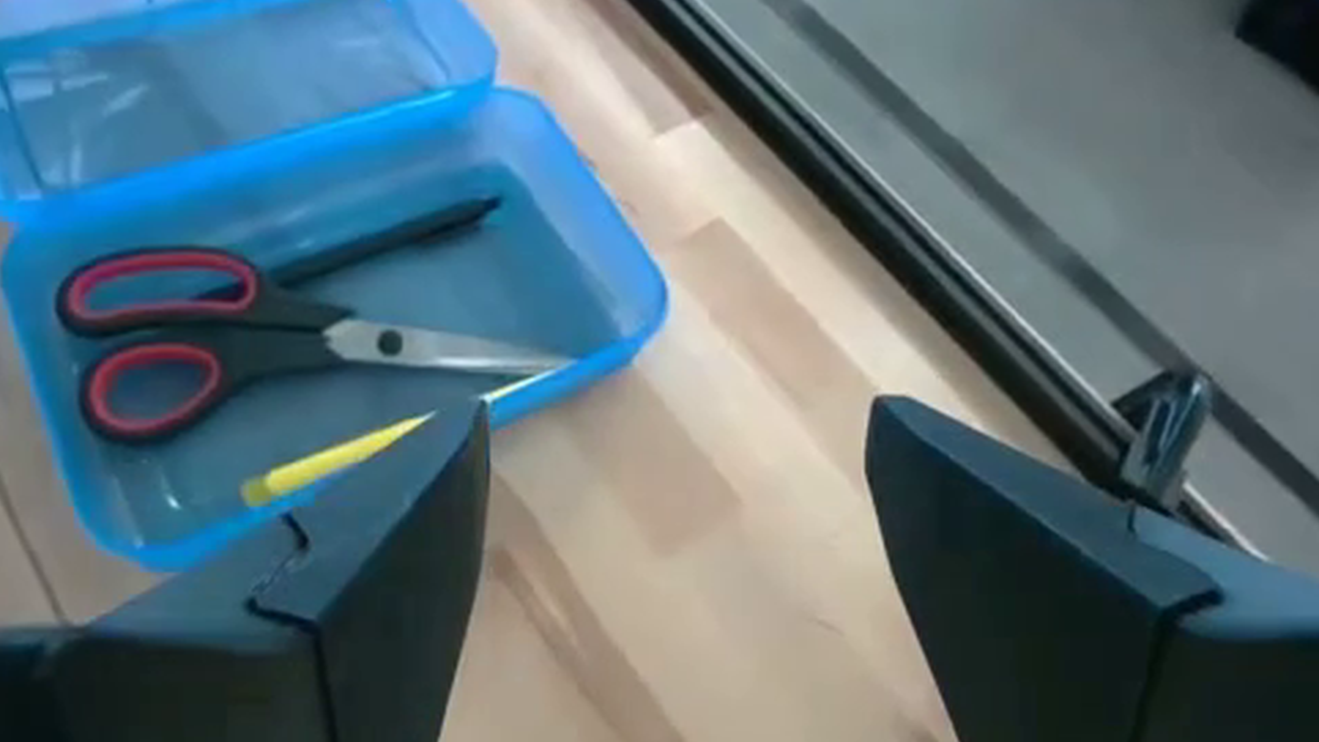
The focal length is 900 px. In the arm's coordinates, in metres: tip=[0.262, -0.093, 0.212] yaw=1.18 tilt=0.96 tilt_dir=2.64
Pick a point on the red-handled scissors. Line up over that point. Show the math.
Red-handled scissors: at (195, 340)
Going straight down, the gripper lands at: (539, 729)
Error right in the image ~ -0.133 m
Error up in the image ~ 0.120 m
Image right, in the arm's axes = (cos(yaw), sin(yaw)) = (cos(1.18), sin(1.18)) = (0.381, 0.925)
Image up, in the arm's axes = (-sin(yaw), cos(yaw)) = (-0.925, 0.381)
Move = error right * image right + error up * image up = -0.133 * (0.381, 0.925) + 0.120 * (-0.925, 0.381) = (-0.162, -0.077) m
New position = tip + move = (0.262, -0.093) + (-0.162, -0.077) = (0.100, -0.170) m
Length of the move = sqrt((-0.162)**2 + (-0.077)**2) = 0.179 m
Lined up before the move (within 0.02 m)? 0.179 >= 0.02, so no
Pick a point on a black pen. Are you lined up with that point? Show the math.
Black pen: at (389, 231)
Going straight down, the gripper lands at: (539, 729)
Error right in the image ~ -0.073 m
Error up in the image ~ 0.186 m
Image right, in the arm's axes = (cos(yaw), sin(yaw)) = (cos(1.18), sin(1.18)) = (0.381, 0.925)
Image up, in the arm's axes = (-sin(yaw), cos(yaw)) = (-0.925, 0.381)
Move = error right * image right + error up * image up = -0.073 * (0.381, 0.925) + 0.186 * (-0.925, 0.381) = (-0.200, 0.003) m
New position = tip + move = (0.262, -0.093) + (-0.200, 0.003) = (0.062, -0.090) m
Length of the move = sqrt((-0.200)**2 + 0.003**2) = 0.200 m
Lined up (within 0.02 m)? 0.200 >= 0.02, so no
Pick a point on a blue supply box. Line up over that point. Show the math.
Blue supply box: at (441, 239)
Going straight down, the gripper lands at: (539, 729)
Error right in the image ~ -0.052 m
Error up in the image ~ 0.190 m
Image right, in the arm's axes = (cos(yaw), sin(yaw)) = (cos(1.18), sin(1.18)) = (0.381, 0.925)
Image up, in the arm's axes = (-sin(yaw), cos(yaw)) = (-0.925, 0.381)
Move = error right * image right + error up * image up = -0.052 * (0.381, 0.925) + 0.190 * (-0.925, 0.381) = (-0.196, 0.024) m
New position = tip + move = (0.262, -0.093) + (-0.196, 0.024) = (0.066, -0.069) m
Length of the move = sqrt((-0.196)**2 + 0.024**2) = 0.197 m
Lined up before the move (within 0.02 m)? 0.197 >= 0.02, so no
